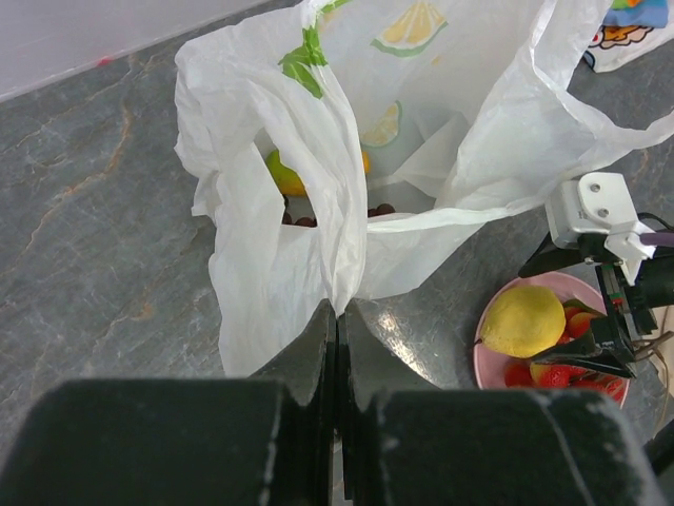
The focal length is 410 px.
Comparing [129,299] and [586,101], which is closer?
[129,299]

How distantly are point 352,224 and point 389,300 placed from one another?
33.5 centimetres

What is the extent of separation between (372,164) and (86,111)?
0.316 metres

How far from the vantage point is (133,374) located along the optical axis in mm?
409

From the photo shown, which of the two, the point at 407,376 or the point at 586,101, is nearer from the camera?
the point at 407,376

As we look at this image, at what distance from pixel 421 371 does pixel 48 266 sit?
0.406 m

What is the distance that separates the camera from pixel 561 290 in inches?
19.51

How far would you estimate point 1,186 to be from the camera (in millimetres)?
414

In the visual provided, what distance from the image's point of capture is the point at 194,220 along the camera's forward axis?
444 millimetres

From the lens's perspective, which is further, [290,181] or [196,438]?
[290,181]

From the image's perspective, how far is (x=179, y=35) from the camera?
0.476 meters

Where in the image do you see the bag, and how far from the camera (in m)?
(316, 137), 0.154 m

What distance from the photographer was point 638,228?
0.866 ft

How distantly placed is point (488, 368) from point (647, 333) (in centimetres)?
18.3

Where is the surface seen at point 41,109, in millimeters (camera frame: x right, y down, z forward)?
(-320, -154, 433)

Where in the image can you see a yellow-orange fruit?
(282, 175)

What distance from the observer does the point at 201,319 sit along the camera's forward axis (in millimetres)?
430

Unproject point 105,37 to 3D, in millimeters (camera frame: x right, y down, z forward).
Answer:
(-252, -231, 433)

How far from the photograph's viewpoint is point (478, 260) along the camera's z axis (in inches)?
19.62
